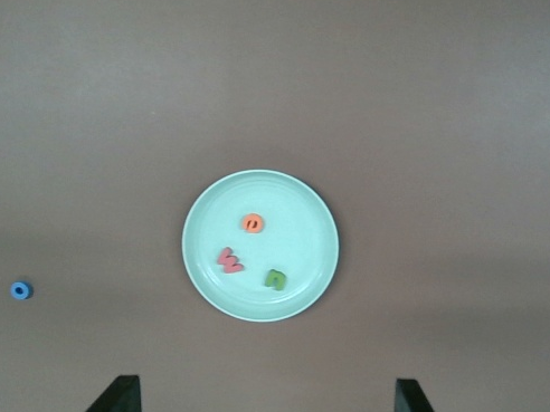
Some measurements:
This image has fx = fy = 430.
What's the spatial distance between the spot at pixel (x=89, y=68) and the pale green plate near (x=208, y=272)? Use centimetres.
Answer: 29.8
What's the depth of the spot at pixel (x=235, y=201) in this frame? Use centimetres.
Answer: 55.9
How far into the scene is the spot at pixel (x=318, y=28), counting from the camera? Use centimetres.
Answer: 52.9
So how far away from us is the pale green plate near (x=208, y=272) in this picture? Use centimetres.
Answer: 57.4
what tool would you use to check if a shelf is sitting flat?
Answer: a spirit level
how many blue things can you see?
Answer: just one
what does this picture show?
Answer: a pale green plate holding a few small coloured letter-like pieces sits on a plain brownish-grey surface, with a small blue piece off to the left and two dark gripper tips at the bottom edge.
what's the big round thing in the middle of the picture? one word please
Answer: plate
